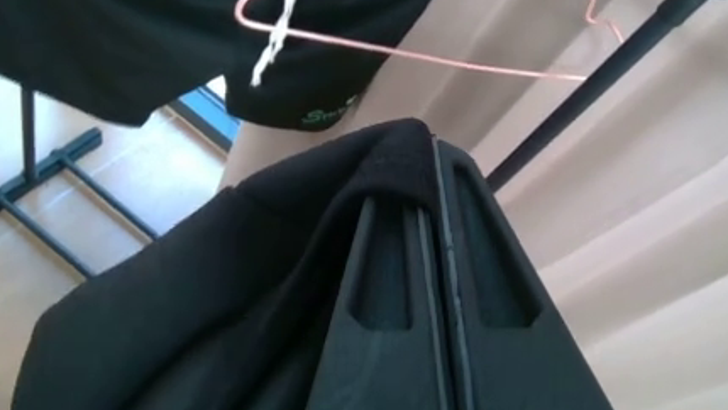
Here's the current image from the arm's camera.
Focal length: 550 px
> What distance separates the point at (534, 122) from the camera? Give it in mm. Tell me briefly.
The estimated depth of the point at (534, 122) from the camera is 785 mm.
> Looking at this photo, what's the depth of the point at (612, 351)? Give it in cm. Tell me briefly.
Relative to the camera, the point at (612, 351) sits at a depth of 101.2 cm.
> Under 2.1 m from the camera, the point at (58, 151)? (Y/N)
Y
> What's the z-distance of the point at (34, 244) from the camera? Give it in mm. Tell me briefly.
The z-distance from the camera to the point at (34, 244) is 1215 mm.
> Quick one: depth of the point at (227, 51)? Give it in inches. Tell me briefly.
The range from the camera to the point at (227, 51) is 25.4 in.
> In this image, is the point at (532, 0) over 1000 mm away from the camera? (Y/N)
N
